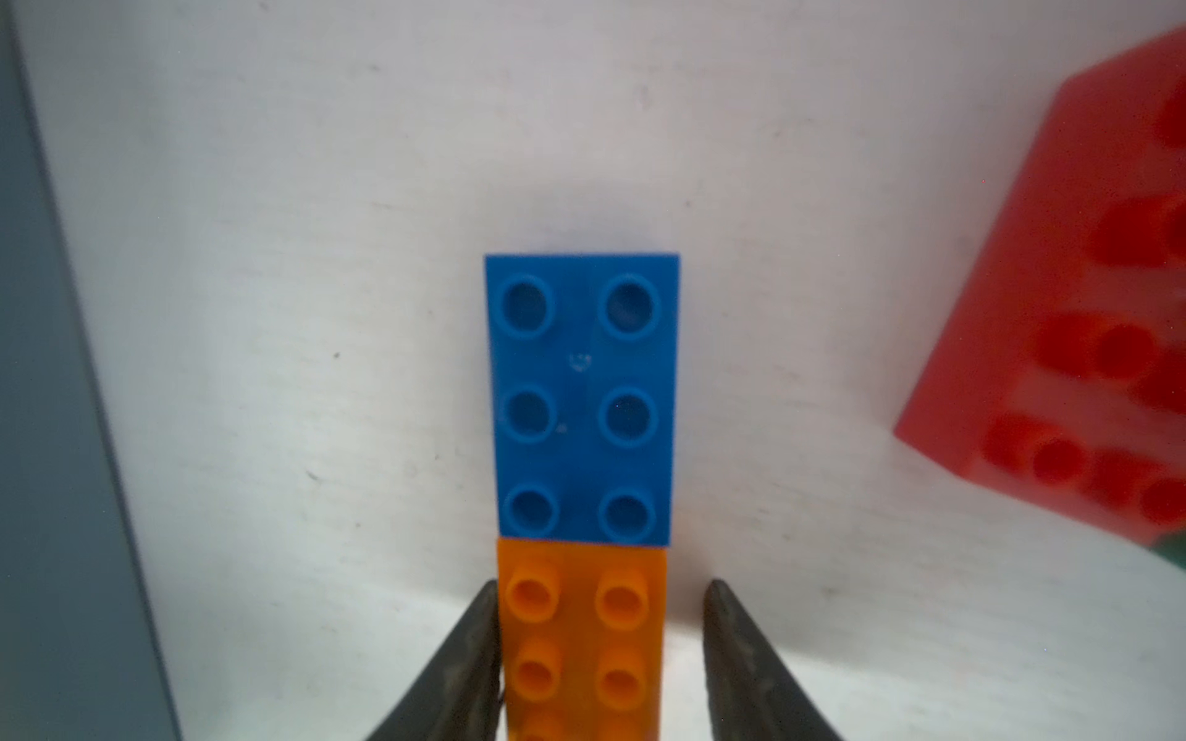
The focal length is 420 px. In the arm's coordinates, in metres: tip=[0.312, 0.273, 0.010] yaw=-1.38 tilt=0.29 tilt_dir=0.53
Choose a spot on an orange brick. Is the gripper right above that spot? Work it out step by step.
Orange brick: pixel (581, 634)
Where the gripper would land: (600, 605)
Error right in the image ≈ -0.001 m
Error up in the image ≈ 0.008 m, after correcting for the viewing angle (in raw pixels, the point is below the landing spot)
Image right, in the arm's axes = (cos(yaw), sin(yaw)) = (cos(-1.38), sin(-1.38)) = (0.190, -0.982)
Image up, in the arm's axes = (-sin(yaw), cos(yaw)) = (0.982, 0.190)
Move = error right × image right + error up × image up = -0.001 × (0.190, -0.982) + 0.008 × (0.982, 0.190) = (0.008, 0.003) m
Target = tip + move = (0.312, 0.273) + (0.008, 0.003) = (0.320, 0.276) m
Length of the move = √(0.008² + 0.003²) = 0.009 m
Lined up (within 0.02 m)? 0.009 < 0.02, so yes
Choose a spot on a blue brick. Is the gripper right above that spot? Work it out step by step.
Blue brick: pixel (581, 397)
Where the gripper would land: (600, 605)
Error right in the image ≈ -0.001 m
Error up in the image ≈ 0.051 m
Image right, in the arm's axes = (cos(yaw), sin(yaw)) = (cos(-1.38), sin(-1.38)) = (0.190, -0.982)
Image up, in the arm's axes = (-sin(yaw), cos(yaw)) = (0.982, 0.190)
Move = error right × image right + error up × image up = -0.001 × (0.190, -0.982) + 0.051 × (0.982, 0.190) = (0.050, 0.011) m
Target = tip + move = (0.312, 0.273) + (0.050, 0.011) = (0.362, 0.284) m
Length of the move = √(0.050² + 0.011²) = 0.051 m
Lined up (within 0.02 m)? 0.051 ≥ 0.02, so no
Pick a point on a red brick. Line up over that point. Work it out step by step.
Red brick: pixel (1077, 308)
Where the gripper would land: (600, 605)
Error right in the image ≈ 0.073 m
Error up in the image ≈ 0.064 m
Image right, in the arm's axes = (cos(yaw), sin(yaw)) = (cos(-1.38), sin(-1.38)) = (0.190, -0.982)
Image up, in the arm's axes = (-sin(yaw), cos(yaw)) = (0.982, 0.190)
Move = error right × image right + error up × image up = 0.073 × (0.190, -0.982) + 0.064 × (0.982, 0.190) = (0.077, -0.060) m
Target = tip + move = (0.312, 0.273) + (0.077, -0.060) = (0.389, 0.213) m
Length of the move = √(0.077² + (-0.060)²) = 0.098 m
Lined up before moving (within 0.02 m)? 0.098 ≥ 0.02, so no
